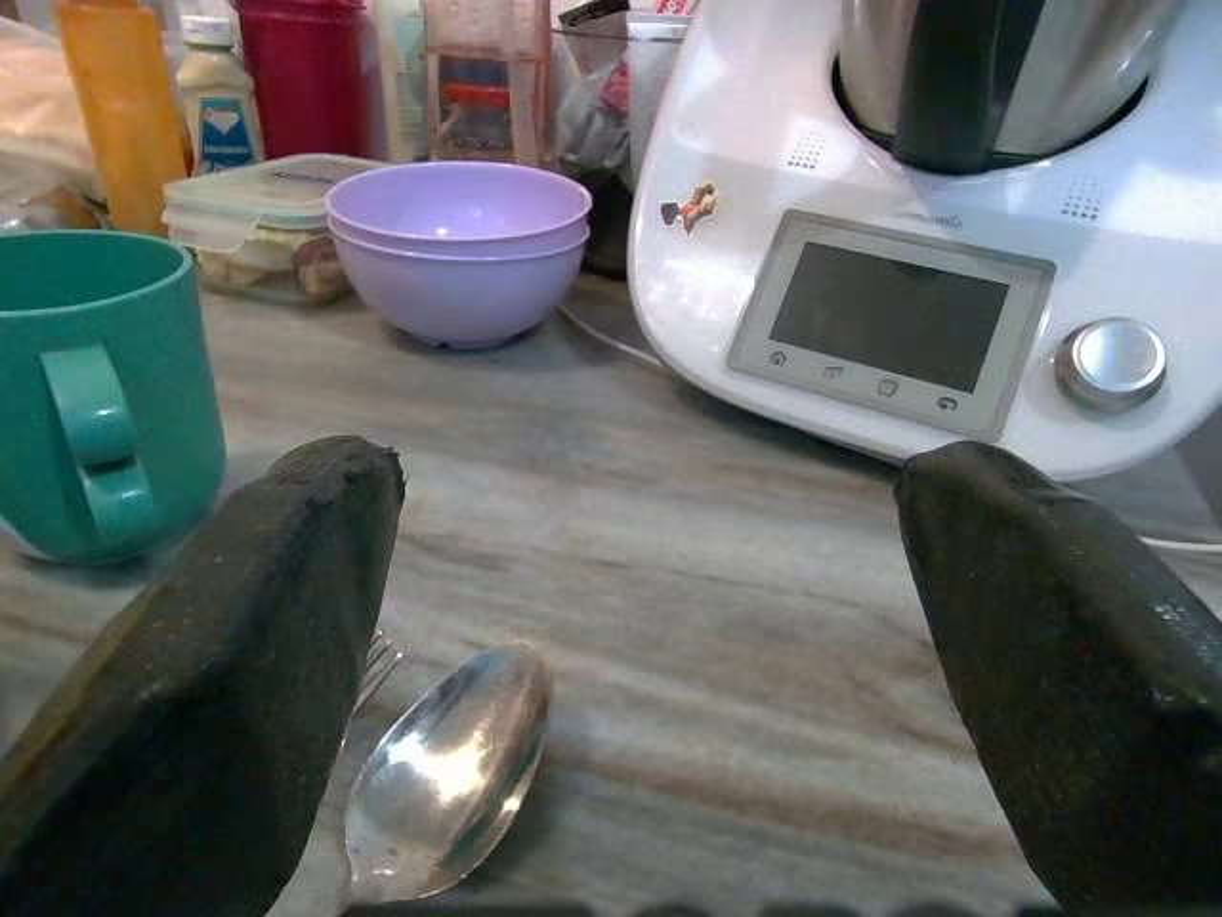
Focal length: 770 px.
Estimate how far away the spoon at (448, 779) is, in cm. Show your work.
Physical size ≈ 3.7 cm
Endpoints: (393, 728), (505, 833)
Size in pixels = √((505 - 393)² + (833 - 728)²) = 154 px
Distance from the camera = focal length · physical size / size in pixels = 770 · 3.7 / 154 = 18.5 cm
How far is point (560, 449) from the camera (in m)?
0.345
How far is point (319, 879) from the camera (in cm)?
17.4
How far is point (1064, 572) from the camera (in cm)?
6.8
